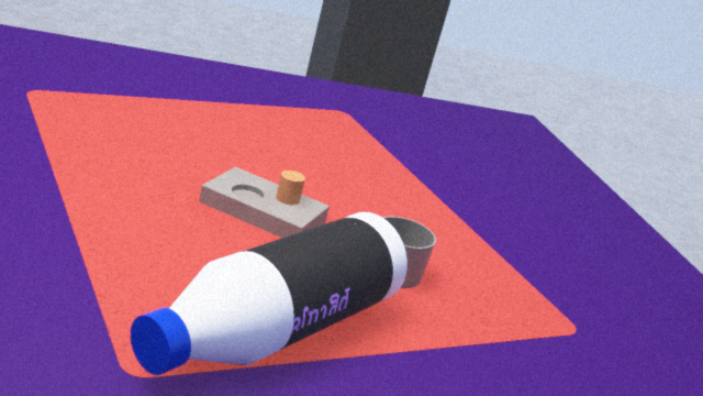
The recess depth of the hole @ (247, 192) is 0.004 m.
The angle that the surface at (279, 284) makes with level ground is 36 deg.
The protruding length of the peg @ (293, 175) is 0.019 m.
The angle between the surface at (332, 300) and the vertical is 15 deg.
